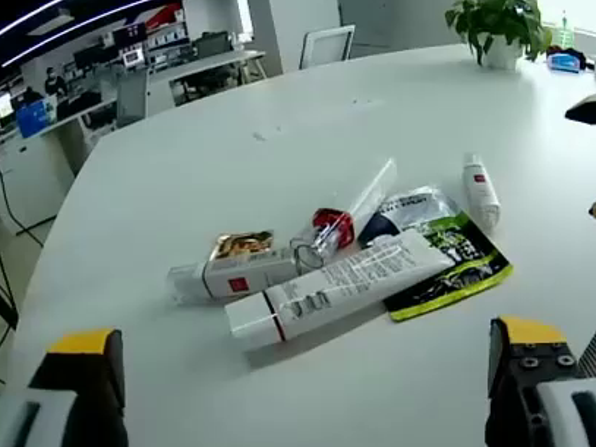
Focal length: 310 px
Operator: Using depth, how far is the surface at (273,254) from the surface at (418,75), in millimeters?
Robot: 822 millimeters
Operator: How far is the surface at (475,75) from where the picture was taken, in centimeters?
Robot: 76.1 centimeters or so.
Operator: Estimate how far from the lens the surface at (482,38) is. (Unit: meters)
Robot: Maybe 0.748 meters.
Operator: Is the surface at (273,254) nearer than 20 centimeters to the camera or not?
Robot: no
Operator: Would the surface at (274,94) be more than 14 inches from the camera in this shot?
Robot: yes
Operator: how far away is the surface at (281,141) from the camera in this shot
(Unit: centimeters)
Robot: It's about 54.5 centimeters away.
